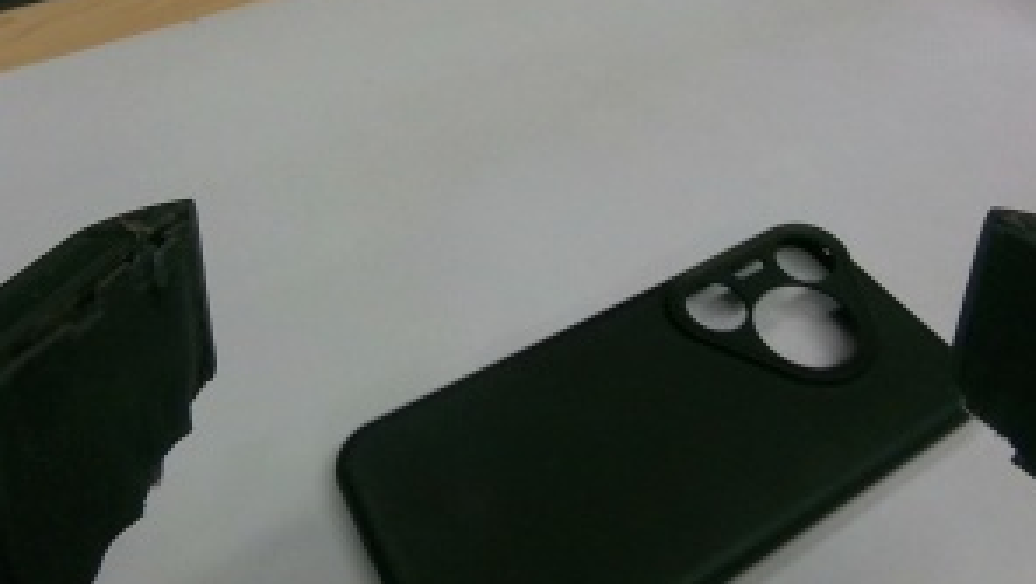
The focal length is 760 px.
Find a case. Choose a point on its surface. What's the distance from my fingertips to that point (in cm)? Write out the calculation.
Where the fingertips would meet: pixel (580, 251), depth ≈ 11.2 cm
Case: pixel (645, 463), depth ≈ 18.7 cm
Forward = object depth − fingertip depth = 18.7 − 11.2 = 7.5 cm
Right of the fingertips ≈ 2.3 cm
Down from the fingertips ≈ 5.7 cm
Distance = √(forward² + right² + down²) = √(7.5² + 2.3² + 5.7²) = 9.7 cm
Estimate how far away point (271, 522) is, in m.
0.19
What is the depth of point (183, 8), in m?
0.39
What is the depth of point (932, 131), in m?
0.29
